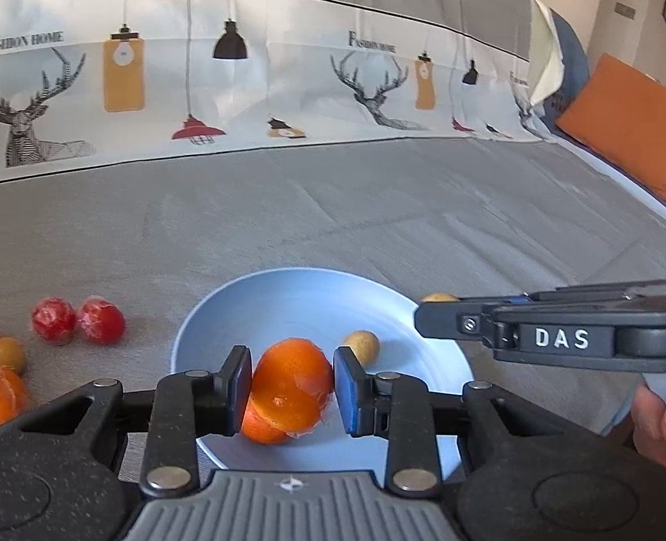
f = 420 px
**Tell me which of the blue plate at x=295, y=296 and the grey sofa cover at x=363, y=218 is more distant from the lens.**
the grey sofa cover

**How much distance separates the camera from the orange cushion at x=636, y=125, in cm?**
108.0 centimeters

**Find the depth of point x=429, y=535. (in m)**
0.050 meters

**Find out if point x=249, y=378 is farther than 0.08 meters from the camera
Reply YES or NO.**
YES

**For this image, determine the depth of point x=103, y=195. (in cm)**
39.2 centimeters

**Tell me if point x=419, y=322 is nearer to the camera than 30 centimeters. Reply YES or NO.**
YES

